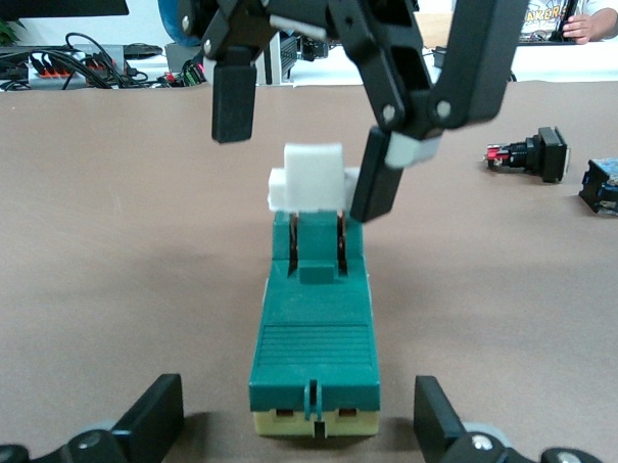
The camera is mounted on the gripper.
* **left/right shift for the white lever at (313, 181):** Right 0.005 m
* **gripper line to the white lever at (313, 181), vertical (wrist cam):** Up 0.091 m
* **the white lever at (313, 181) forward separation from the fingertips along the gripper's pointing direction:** 0.020 m
